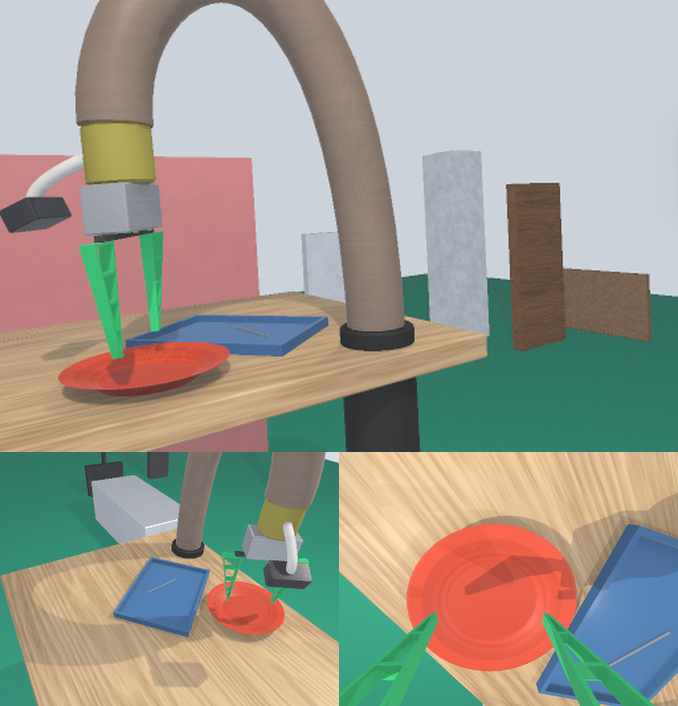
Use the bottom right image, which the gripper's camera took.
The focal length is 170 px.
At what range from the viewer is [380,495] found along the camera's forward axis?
0.426 feet

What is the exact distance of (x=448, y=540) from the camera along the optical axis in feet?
0.443

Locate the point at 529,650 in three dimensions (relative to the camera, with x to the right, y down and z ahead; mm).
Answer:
(22, 79, 195)

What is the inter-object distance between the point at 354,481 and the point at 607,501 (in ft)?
0.681

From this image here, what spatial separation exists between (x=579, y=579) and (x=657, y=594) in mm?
87

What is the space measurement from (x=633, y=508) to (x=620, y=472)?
34 millimetres

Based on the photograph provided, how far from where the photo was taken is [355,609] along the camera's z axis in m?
0.890

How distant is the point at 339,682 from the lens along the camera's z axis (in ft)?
3.524

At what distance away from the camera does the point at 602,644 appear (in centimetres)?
22.0

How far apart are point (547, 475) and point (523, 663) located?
0.609 feet

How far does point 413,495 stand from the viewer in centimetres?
13.4

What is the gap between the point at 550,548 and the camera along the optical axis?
0.150 meters

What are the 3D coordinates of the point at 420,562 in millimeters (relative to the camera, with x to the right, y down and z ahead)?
(-74, -14, 138)

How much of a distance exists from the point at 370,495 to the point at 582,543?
0.186 metres

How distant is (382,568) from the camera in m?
0.152

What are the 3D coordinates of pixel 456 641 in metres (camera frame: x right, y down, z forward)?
(-0.057, 0.067, 0.183)

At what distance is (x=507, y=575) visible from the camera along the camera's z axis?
6.60 inches
